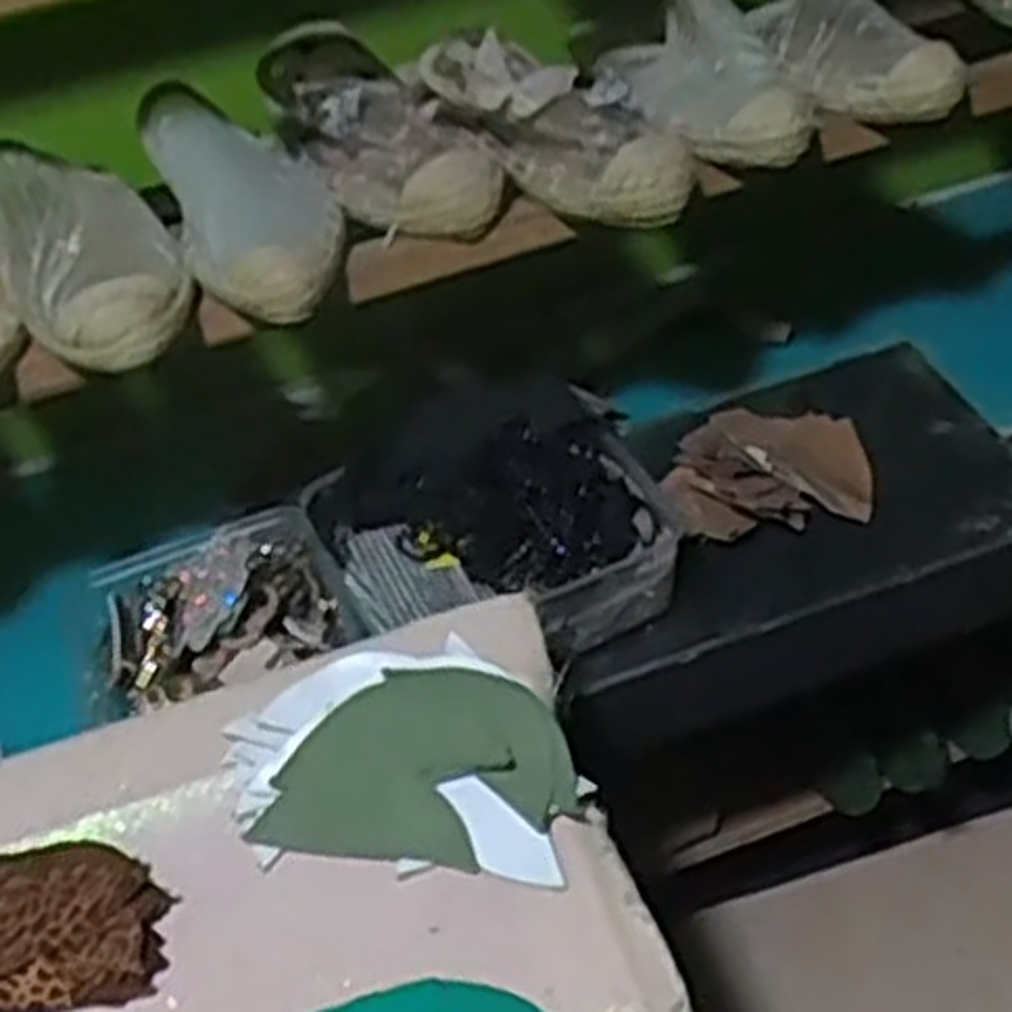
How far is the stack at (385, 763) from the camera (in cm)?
64.0
